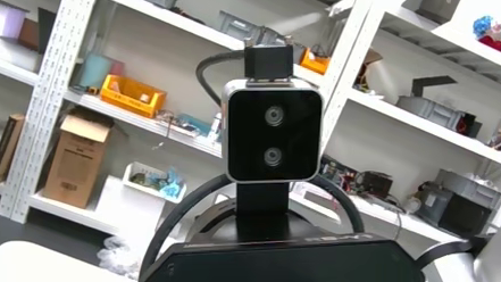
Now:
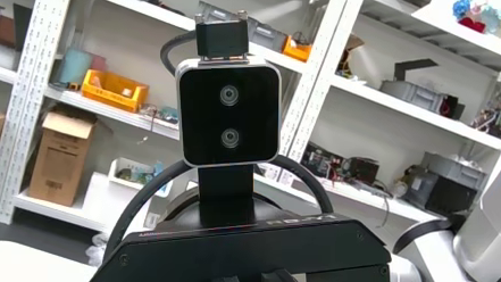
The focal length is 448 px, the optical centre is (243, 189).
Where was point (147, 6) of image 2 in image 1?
[168, 14]
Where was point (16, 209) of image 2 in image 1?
[31, 209]
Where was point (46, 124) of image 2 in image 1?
[64, 126]
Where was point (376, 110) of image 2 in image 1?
[392, 125]
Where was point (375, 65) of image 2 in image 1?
[393, 80]
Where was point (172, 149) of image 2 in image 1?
[186, 156]
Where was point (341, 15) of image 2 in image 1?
[360, 29]
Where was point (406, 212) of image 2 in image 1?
[418, 228]
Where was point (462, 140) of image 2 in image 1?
[478, 158]
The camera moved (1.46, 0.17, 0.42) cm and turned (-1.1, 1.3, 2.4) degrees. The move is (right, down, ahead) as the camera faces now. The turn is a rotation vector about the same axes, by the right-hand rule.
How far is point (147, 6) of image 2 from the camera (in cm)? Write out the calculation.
In image 1: (168, 14)
Lens distortion: small
Corrected for the turn = (168, 14) rotated by (1.1, -1.3, -2.4) degrees = (149, 7)
Disparity in x = 149 - 147 = 2 px, too small to triangulate
Depth by eye ≈ 226.1 cm
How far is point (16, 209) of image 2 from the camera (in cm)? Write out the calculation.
In image 1: (31, 209)
Lens distortion: small
Corrected for the turn = (31, 209) rotated by (1.1, -1.3, -2.4) degrees = (19, 210)
Disparity in x = 19 - 16 = 3 px, too small to triangulate
Depth by eye ≈ 254.9 cm
